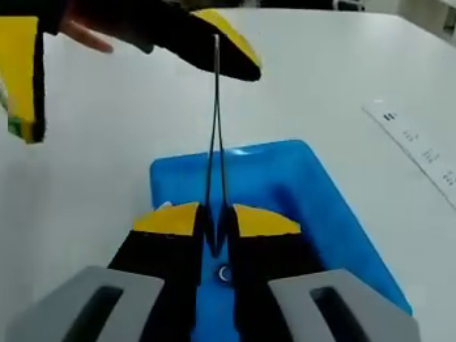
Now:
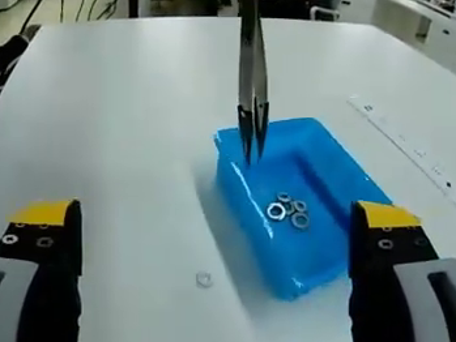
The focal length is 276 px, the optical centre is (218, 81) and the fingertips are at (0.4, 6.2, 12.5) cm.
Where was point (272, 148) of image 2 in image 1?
[244, 179]
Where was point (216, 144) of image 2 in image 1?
[150, 174]
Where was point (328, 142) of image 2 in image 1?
[317, 171]
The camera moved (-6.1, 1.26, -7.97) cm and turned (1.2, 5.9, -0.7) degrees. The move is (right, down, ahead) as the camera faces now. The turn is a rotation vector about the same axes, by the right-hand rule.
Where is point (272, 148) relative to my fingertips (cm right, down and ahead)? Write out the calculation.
Match in image 1: (244, 179)
Lens distortion: small
Without the rotation = (244, 179) rotated by (-1.2, -5.9, 0.7) degrees = (214, 185)
Disparity in x = 214 - 272 = -58 px
Pixels from centre = 214 - 218 = -4 px
Depth = (focal length * move right - pixels from centre * move ahead) / disparity = (276 * (-6.1) - (-4) * (-7.97)) / (-58) = (-1683.6 - 31.88) / (-58) = -1715.48 / (-58) = 29.6 cm
Right of the camera: about 6.0 cm
Down from the camera: about 7.4 cm
From the fingertips = (right, down, depth) - fingertips = (6.0, 7.4, 29.6) - (0.4, 6.2, 12.5) = (5.6, 1.2, 17.1) cm
Would closing now pinch that exact spot? no
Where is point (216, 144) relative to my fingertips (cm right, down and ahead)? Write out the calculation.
Match in image 1: (150, 174)
Lens distortion: small
Without the rotation = (150, 174) rotated by (-1.2, -5.9, 0.7) degrees = (117, 183)
Disparity in x = 117 - 216 = -99 px
Pixels from centre = 117 - 218 = -101 px
Depth = (focal length * move right - pixels from centre * move ahead) / disparity = (276 * (-6.1) - (-101) * (-7.97)) / (-99) = (-1683.6 - 804.97) / (-99) = -2488.57 / (-99) = 25.1 cm
Right of the camera = (x - centre x) * depth / focal length = (216 - 218) * 25.1 / 276 = -0.2 cm
Down from the camera = (y - centre y) * depth / focal length = (144 - 81) * 25.1 / 276 = 5.7 cm
From the fingertips = (right, down, depth) - fingertips = (-0.2, 5.7, 25.1) - (0.4, 6.2, 12.5) = (-0.6, -0.5, 12.6) cm
Would closing now pinch that exact spot? no
